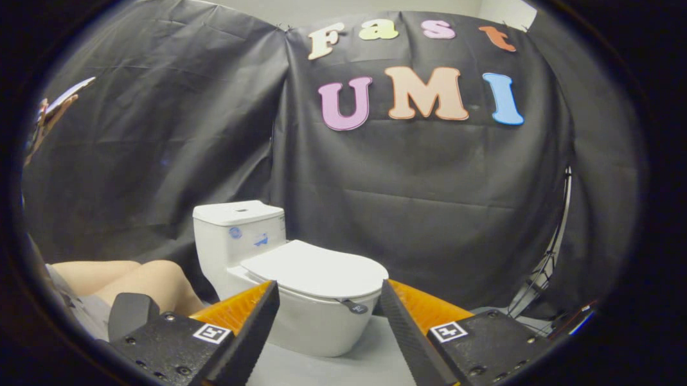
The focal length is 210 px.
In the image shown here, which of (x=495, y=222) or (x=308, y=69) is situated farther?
(x=308, y=69)

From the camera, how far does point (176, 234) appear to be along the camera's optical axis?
0.560 meters

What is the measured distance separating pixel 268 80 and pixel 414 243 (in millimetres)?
1216

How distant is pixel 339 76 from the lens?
941 millimetres

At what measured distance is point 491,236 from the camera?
2.242ft

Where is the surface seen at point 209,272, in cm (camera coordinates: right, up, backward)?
(-48.8, -34.0, -58.9)

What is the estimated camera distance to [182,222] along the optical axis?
591 millimetres

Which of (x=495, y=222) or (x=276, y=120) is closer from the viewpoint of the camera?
(x=495, y=222)

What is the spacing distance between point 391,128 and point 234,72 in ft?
2.767

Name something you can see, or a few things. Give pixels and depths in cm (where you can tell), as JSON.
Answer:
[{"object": "tank", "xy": [238, 232], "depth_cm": 60.9}, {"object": "metal stand", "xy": [546, 264]}, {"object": "white toilet", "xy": [306, 322], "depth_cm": 44.2}]

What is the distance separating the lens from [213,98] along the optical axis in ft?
2.238

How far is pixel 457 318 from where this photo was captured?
7.9 centimetres

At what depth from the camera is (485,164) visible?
705 millimetres

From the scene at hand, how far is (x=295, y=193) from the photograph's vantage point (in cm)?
99.9

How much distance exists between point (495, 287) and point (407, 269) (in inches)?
18.79

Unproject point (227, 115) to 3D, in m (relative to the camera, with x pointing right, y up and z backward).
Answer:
(-0.515, 0.397, -0.752)

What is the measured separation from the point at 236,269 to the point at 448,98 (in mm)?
1148
